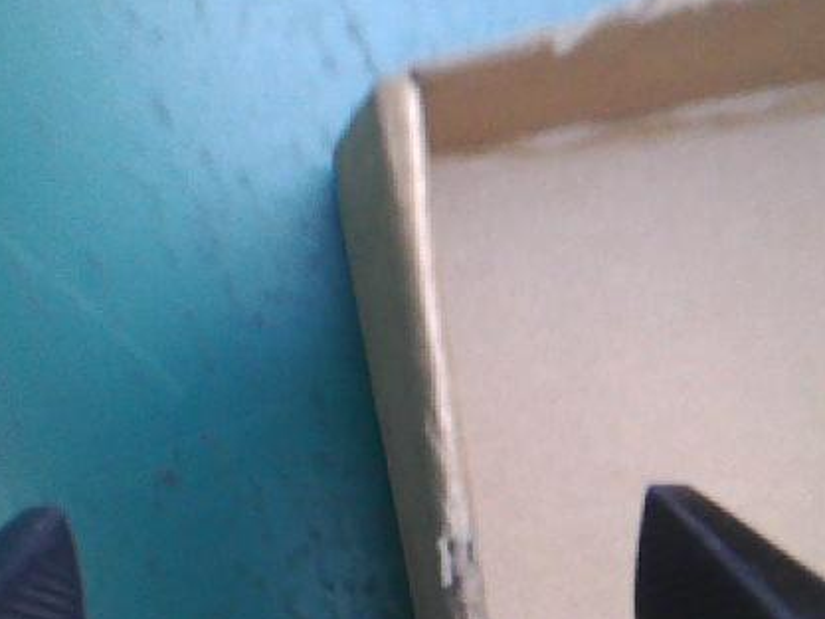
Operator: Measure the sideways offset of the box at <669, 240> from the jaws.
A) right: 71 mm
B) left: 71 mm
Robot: A
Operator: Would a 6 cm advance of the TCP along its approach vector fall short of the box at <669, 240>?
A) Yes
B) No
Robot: A
